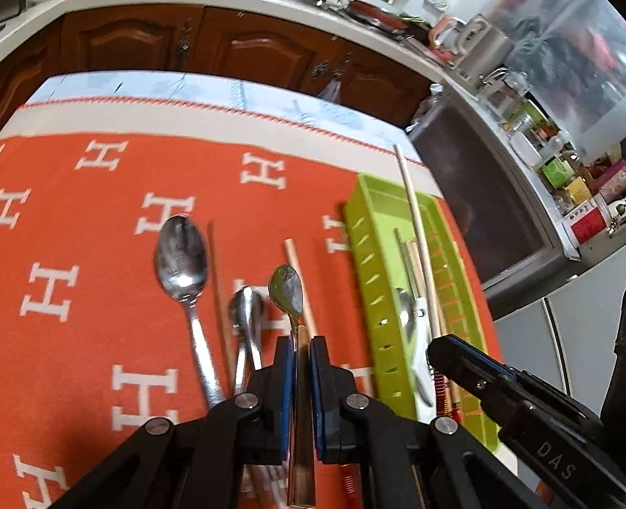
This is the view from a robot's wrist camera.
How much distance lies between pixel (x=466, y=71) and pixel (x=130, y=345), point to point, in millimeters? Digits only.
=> 1135
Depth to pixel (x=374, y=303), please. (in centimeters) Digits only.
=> 24.2
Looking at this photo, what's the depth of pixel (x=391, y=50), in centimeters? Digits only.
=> 62.9
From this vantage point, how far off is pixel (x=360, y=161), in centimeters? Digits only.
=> 37.6
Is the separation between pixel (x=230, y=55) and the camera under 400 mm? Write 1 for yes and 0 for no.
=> 0
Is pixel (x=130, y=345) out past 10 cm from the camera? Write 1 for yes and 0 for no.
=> 1
